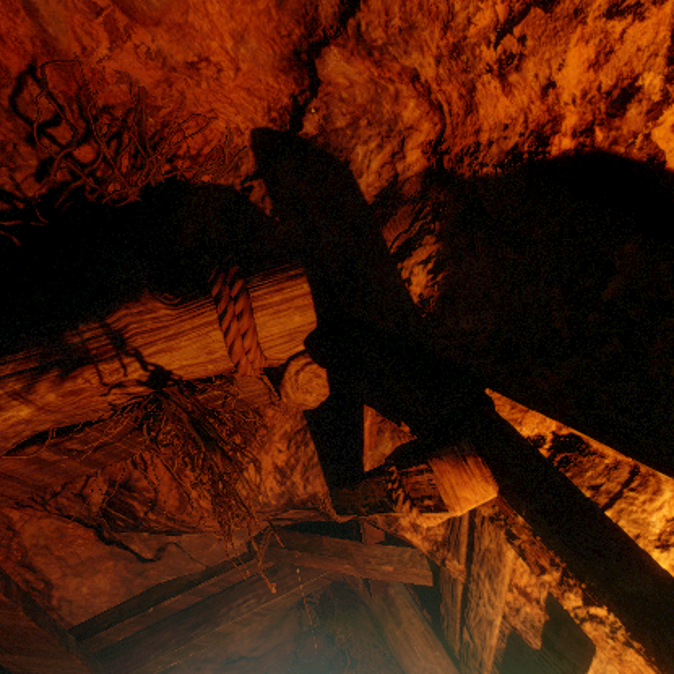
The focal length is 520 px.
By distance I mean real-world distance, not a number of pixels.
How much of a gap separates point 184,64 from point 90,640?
338 centimetres

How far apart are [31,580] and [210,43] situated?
306 centimetres

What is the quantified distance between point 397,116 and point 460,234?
0.49m

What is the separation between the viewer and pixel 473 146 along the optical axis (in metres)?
1.66

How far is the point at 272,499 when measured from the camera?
3141 mm

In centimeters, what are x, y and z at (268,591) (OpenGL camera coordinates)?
(-50, -192, -372)

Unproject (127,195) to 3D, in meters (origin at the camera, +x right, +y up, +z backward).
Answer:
(-0.84, 0.55, -2.28)

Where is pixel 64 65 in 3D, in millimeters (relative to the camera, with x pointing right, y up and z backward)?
(-905, 889, -1960)

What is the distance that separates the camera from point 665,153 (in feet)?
3.77

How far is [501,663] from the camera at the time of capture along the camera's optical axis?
129 inches

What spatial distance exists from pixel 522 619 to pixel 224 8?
9.08 feet

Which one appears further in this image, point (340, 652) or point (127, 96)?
point (340, 652)

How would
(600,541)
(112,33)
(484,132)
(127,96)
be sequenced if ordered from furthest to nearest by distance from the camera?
(127,96)
(112,33)
(484,132)
(600,541)

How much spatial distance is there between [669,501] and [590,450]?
0.28 metres

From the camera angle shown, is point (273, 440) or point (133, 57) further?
point (273, 440)

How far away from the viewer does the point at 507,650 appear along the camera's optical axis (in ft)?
10.2

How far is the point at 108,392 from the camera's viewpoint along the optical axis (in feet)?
6.18

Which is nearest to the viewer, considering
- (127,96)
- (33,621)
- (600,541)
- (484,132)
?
(600,541)

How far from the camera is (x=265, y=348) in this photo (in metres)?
2.08

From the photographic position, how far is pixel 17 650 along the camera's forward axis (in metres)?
2.76

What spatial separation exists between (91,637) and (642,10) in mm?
4080

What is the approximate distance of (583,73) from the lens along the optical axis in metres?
1.23

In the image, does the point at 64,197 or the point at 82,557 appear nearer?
the point at 64,197
